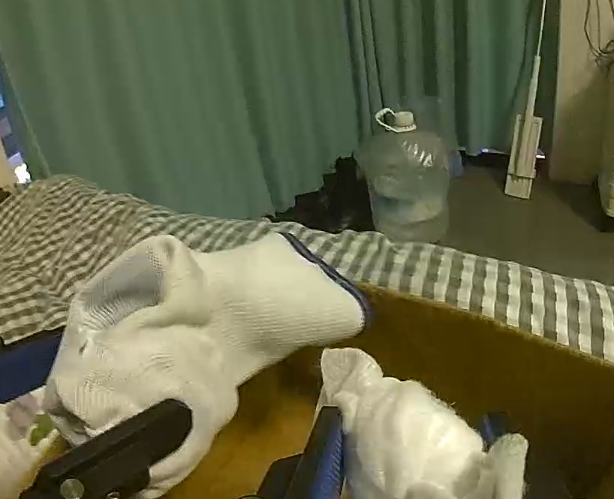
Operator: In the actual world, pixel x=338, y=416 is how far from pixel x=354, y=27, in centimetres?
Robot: 205.7 centimeters
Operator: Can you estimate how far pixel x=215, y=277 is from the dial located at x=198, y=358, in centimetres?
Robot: The camera can't see the dial from here.
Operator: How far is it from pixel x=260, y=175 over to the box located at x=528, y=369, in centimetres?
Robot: 152.8 centimeters
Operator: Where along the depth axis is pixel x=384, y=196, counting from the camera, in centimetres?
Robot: 151.5 centimeters
